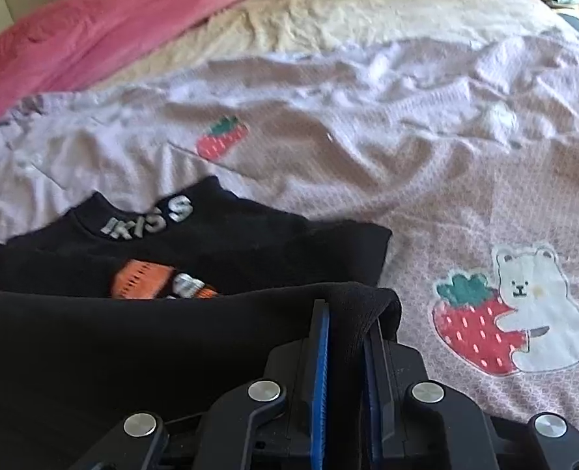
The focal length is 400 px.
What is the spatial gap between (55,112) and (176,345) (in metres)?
0.69

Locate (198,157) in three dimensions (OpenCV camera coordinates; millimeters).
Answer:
(-91, -76, 385)

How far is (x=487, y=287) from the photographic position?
8.53 inches

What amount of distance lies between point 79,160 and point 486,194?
1.464 feet

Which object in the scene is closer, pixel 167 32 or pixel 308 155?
pixel 308 155

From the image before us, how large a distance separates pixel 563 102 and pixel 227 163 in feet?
1.08

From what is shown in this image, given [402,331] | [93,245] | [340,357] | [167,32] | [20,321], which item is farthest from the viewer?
[167,32]

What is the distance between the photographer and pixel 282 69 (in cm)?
46.8

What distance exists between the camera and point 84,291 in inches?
10.81

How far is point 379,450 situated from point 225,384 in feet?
0.26

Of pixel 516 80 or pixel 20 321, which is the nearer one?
pixel 20 321

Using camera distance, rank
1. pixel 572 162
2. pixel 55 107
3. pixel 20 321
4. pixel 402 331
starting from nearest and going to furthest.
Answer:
pixel 20 321 → pixel 402 331 → pixel 572 162 → pixel 55 107

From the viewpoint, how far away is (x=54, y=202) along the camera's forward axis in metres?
0.40

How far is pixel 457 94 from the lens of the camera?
355 mm

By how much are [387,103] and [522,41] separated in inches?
9.13

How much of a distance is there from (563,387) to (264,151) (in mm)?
297

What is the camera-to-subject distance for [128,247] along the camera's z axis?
30.8 centimetres

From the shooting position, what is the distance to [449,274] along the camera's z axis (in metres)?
0.23

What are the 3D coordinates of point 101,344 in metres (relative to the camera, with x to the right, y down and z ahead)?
(-0.084, 0.048, 0.157)

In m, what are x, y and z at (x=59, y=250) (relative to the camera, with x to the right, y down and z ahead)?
(-0.214, 0.016, 0.325)

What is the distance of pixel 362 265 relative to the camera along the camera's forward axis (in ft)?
0.75

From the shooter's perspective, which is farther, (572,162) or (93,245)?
(93,245)

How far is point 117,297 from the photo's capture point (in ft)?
0.85
